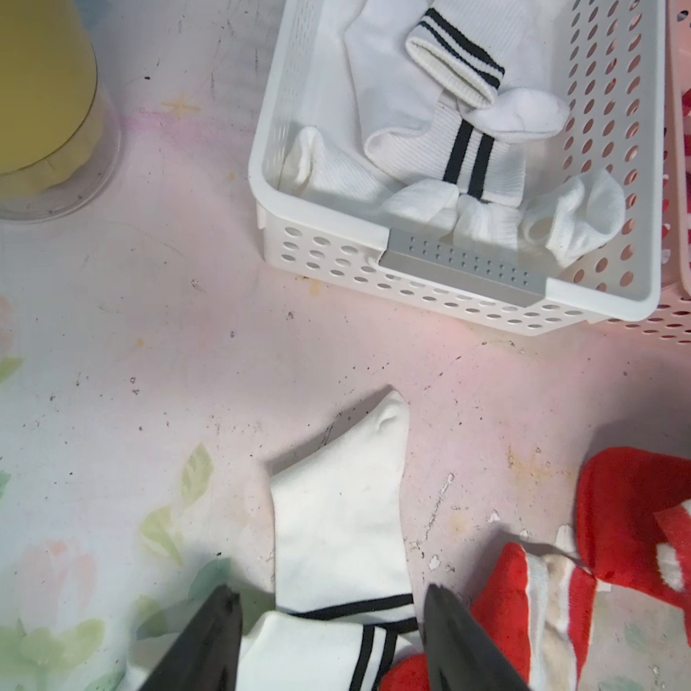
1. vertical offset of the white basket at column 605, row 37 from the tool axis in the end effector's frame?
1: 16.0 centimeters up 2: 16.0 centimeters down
1
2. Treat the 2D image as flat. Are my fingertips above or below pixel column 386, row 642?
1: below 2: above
2
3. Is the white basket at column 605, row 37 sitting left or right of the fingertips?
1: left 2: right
2
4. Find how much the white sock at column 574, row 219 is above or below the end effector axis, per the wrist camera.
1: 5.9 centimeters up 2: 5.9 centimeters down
1
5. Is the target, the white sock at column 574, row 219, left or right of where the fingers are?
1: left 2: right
2
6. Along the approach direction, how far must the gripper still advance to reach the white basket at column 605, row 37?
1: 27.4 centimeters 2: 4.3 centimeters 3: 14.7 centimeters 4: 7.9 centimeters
1
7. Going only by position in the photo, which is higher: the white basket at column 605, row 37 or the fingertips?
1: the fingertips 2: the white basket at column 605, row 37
2
